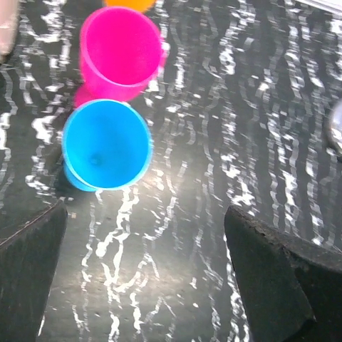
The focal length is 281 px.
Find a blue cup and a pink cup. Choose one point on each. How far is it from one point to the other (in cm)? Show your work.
Blue cup: at (105, 143), depth: about 33.5 cm
Pink cup: at (120, 51), depth: about 32.6 cm
Gap in the image plane: about 10.9 cm
Depth gap = 33.5 - 32.6 = 0.9 cm
Straight-line distance = sqrt(gap in the image plane^2 + depth gap^2) = sqrt(10.9^2 + 0.9^2) = 10.9 cm
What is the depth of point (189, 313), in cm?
43.7
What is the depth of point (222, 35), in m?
0.516
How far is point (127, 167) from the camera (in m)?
0.305
